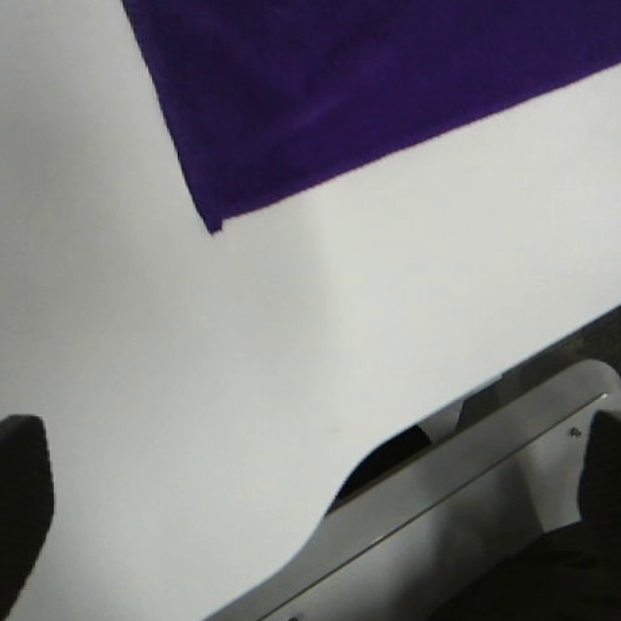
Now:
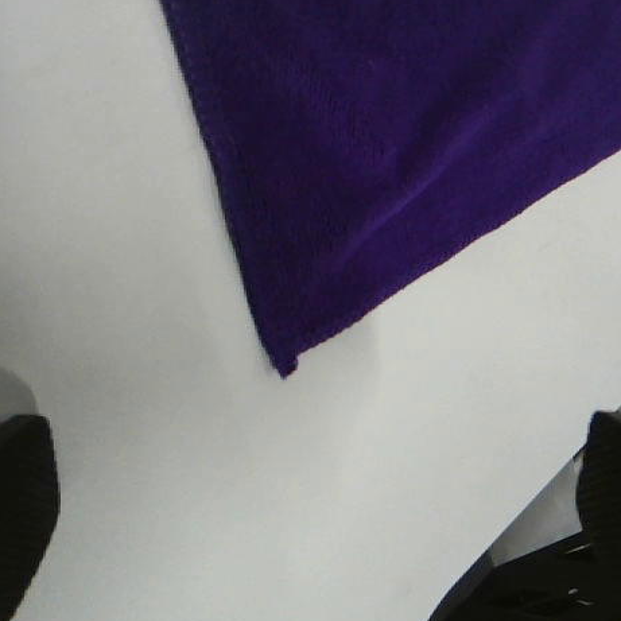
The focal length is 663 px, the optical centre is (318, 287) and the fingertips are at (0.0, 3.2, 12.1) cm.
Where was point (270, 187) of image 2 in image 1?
[195, 96]
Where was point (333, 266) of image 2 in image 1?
[251, 157]
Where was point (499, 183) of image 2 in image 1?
[413, 110]
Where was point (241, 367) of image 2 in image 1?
[179, 223]
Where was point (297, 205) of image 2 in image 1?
[218, 110]
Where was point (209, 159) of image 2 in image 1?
[149, 74]
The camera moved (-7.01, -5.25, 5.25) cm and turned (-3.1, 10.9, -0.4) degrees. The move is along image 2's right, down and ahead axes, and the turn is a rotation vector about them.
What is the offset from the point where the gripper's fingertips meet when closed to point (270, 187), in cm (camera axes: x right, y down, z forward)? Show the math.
Match in image 1: (195, 96)
Lens distortion: small
Without the rotation = (195, 96) rotated by (3.1, -10.9, 0.4) degrees = (56, 43)
Parallax in x = 56 − 270 = -214 px
Pixels from centre = 56 − 318 = -262 px
Depth = (focal length × move right − pixels from centre × move ahead) / parallax = (663 × (-7.01) − (-262) × 5.25) / (-214) = (-4647.63 − (-1375.5)) / (-214) = -3272.13 / (-214) = 15.3 cm
Right of the camera = (x − centre x) × depth / focal length = (270 − 318) × 15.3 / 663 = -1.1 cm
Down from the camera = (y − centre y) × depth / focal length = (187 − 287) × 15.3 / 663 = -2.3 cm
From the fingertips = (right, down, depth) − fingertips = (-1.1, -2.3, 15.3) − (0.0, 3.2, 12.1) = (-1.1, -5.5, 3.2) cm
If I closed now, would that point be between the fingertips? no
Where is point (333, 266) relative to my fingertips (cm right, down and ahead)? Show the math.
Match in image 1: (251, 157)
Lens distortion: small
Without the rotation = (251, 157) rotated by (3.1, -10.9, 0.4) degrees = (119, 112)
Parallax in x = 119 − 333 = -214 px
Pixels from centre = 119 − 318 = -199 px
Depth = (focal length × move right − pixels from centre × move ahead) / parallax = (663 × (-7.01) − (-199) × 5.25) / (-214) = (-4647.63 − (-1044.75)) / (-214) = -3602.88 / (-214) = 16.8 cm
Right of the camera = (x − centre x) × depth / focal length = (333 − 318) × 16.8 / 663 = 0.4 cm
Down from the camera = (y − centre y) × depth / focal length = (266 − 287) × 16.8 / 663 = -0.5 cm
From the fingertips = (right, down, depth) − fingertips = (0.4, -0.5, 16.8) − (0.0, 3.2, 12.1) = (0.4, -3.7, 4.7) cm
If I closed now, would that point be between the fingertips? no
